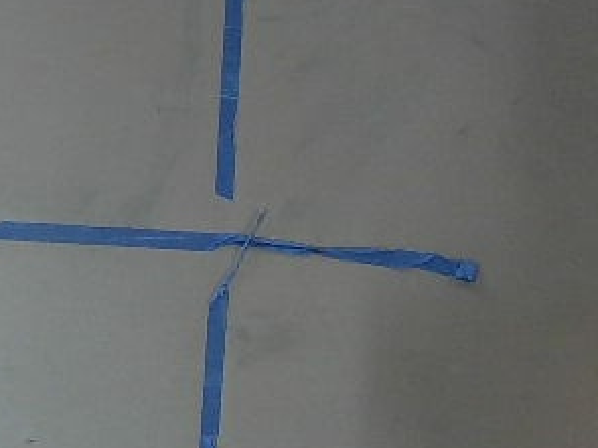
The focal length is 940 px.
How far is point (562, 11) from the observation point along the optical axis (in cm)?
52.0

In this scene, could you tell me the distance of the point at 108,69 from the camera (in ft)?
1.598

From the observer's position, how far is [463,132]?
51.3 cm

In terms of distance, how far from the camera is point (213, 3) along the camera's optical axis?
0.495 m

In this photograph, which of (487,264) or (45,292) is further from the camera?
(487,264)

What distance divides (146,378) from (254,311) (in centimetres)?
6.7

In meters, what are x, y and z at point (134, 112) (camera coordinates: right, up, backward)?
(-0.086, 0.059, -0.489)

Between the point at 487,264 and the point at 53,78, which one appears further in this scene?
the point at 487,264

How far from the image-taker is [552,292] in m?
0.520

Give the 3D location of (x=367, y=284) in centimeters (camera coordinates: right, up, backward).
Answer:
(3.6, -3.2, -50.6)

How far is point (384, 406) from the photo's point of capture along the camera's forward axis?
50.8 centimetres

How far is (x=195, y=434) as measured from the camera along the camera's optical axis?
49.4 centimetres

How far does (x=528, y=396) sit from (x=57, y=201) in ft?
0.881

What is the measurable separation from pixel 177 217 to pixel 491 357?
7.15 inches

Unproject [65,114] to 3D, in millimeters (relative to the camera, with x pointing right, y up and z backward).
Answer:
(-122, 58, -484)

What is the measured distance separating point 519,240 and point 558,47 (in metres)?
0.105

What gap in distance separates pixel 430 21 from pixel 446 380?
0.624ft

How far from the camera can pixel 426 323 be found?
0.511 m

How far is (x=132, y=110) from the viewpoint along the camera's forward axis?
1.604ft

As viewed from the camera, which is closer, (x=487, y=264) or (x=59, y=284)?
(x=59, y=284)

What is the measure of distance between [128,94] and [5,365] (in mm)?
157
